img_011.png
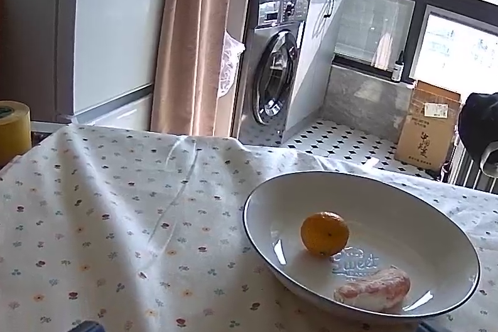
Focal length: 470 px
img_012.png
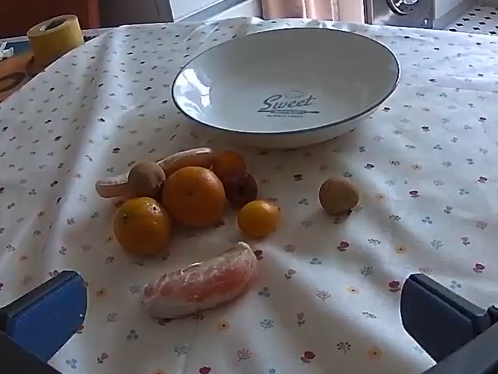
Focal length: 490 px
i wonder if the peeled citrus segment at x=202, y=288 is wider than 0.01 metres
Yes
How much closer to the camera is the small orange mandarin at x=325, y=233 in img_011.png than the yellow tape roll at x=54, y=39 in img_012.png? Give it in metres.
0.276 metres
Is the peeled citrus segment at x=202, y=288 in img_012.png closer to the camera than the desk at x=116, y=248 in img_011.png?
Yes
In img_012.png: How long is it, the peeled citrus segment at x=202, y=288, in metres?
Roughly 0.073 metres
